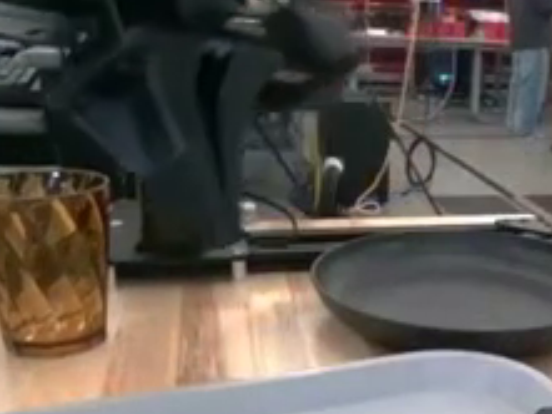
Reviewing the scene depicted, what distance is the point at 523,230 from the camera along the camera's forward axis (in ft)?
2.665

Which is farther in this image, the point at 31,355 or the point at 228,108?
the point at 31,355

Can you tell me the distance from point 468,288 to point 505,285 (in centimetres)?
3.6

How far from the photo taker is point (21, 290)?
1.925 feet

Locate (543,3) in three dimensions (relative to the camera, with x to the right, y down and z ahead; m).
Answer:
(1.638, -1.276, 4.926)

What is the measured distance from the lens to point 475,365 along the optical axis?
0.513m

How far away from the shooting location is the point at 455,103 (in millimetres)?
5660

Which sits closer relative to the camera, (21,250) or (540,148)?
(21,250)

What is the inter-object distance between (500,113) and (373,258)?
5.079m

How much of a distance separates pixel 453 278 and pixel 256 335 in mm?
210

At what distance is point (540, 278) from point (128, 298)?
0.360 meters

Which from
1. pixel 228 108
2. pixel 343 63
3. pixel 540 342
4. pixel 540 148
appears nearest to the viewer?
pixel 228 108

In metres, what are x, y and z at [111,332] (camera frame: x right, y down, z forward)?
(-0.118, 0.095, 0.644)

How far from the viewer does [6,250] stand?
1.892 feet

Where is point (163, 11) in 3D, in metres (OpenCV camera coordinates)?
(-0.040, -0.075, 0.348)

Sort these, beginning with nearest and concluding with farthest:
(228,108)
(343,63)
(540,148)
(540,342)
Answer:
(228,108), (343,63), (540,342), (540,148)

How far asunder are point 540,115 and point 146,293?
15.908 ft

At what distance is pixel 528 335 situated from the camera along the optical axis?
0.543 metres

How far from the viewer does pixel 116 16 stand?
320mm

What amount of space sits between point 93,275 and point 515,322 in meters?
0.312

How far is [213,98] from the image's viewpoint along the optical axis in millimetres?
347

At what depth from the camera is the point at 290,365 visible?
1.860 feet
